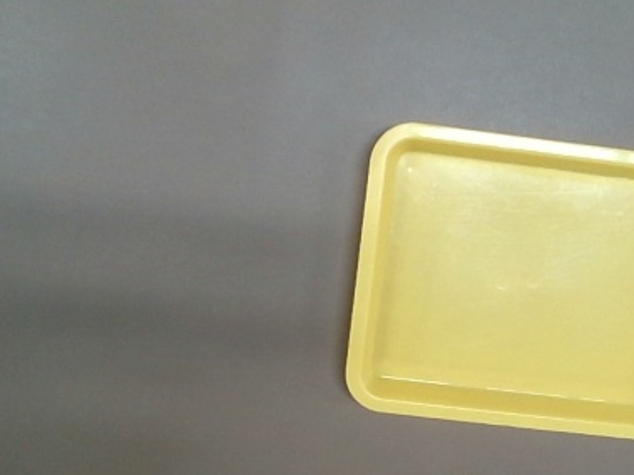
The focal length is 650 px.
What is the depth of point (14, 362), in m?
0.618
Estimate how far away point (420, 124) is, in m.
0.559
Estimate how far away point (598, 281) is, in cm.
60.8
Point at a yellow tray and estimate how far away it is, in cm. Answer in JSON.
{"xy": [539, 280], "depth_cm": 60.8}
